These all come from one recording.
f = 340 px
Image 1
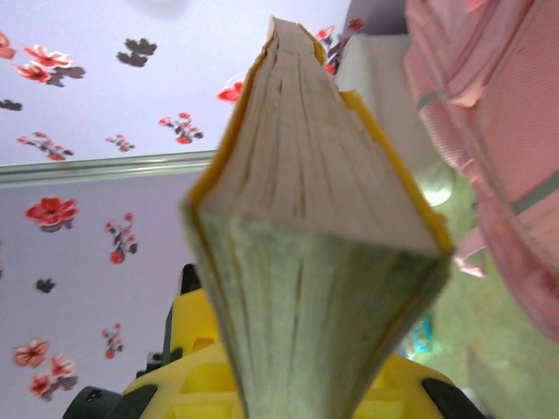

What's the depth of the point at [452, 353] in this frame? The point at [452, 353] appears at a camera distance of 43.0 centimeters.
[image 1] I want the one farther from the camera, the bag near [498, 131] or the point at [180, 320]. For the bag near [498, 131] versus the point at [180, 320], the deeper object is the bag near [498, 131].
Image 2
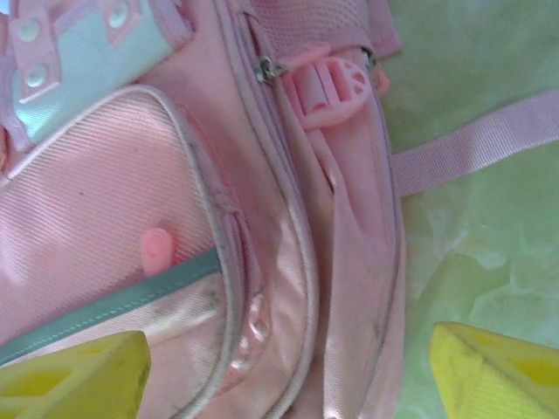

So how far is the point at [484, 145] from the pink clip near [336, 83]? The distance of the point at [484, 145] from the pink clip near [336, 83] is about 9.4 centimeters.
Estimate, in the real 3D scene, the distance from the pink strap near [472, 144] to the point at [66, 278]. The vector from the pink strap near [472, 144] to the point at [66, 278] has a length of 22.4 centimeters.
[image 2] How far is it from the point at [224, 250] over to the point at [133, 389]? The estimated distance from the point at [133, 389] to the point at [224, 250] is 5.6 centimeters.
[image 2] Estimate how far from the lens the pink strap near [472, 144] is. The distance from the camera to the pink strap near [472, 144] is 18.8 centimeters.
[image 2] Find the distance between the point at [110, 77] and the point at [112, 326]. The distance separating the point at [110, 77] and the point at [112, 326] is roughly 12.2 centimeters.
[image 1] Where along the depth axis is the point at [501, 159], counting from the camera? The depth of the point at [501, 159] is 22.8 centimeters.
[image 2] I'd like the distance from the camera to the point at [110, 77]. The point at [110, 77] sits 17.2 centimeters from the camera.
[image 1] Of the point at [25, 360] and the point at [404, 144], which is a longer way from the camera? Of the two, the point at [25, 360] and the point at [404, 144], the farther is the point at [25, 360].
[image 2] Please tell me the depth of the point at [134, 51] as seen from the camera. From where the picture was taken, the point at [134, 51] is about 16.7 centimeters away.
